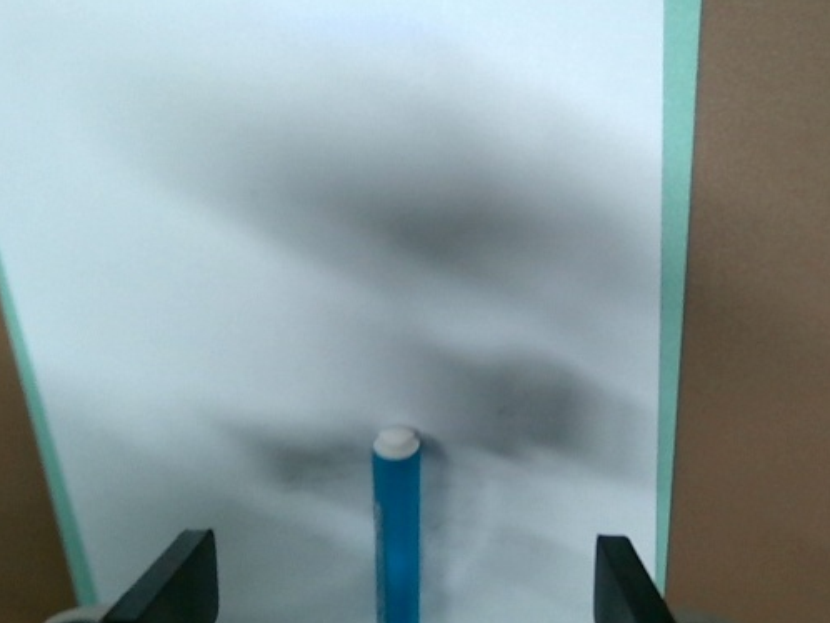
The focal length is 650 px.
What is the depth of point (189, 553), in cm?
13.5
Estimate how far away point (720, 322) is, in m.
0.208
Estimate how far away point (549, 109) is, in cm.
18.9
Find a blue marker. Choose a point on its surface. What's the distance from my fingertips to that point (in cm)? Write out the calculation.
Where the fingertips would meet: at (411, 550), depth ≈ 16.4 cm
Blue marker: at (395, 450), depth ≈ 21.3 cm
Forward = object depth − fingertip depth = 21.3 − 16.4 = 4.9 cm
Right of the fingertips ≈ -0.8 cm
Down from the fingertips ≈ -1.5 cm
Distance = √(forward² + right² + down²) = √(4.9² + (-0.8)² + (-1.5)²) = 5.2 cm
